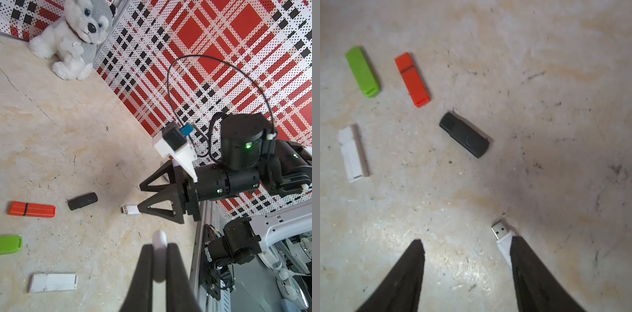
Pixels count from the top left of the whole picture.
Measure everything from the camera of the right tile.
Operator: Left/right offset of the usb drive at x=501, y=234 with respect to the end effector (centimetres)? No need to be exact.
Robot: The TCP must translate sideways to align with the usb drive at x=501, y=234, by 3 centimetres right.
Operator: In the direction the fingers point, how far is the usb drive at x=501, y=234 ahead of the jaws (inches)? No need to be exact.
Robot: The approach-axis offset between the TCP and the usb drive at x=501, y=234 is 2 inches.
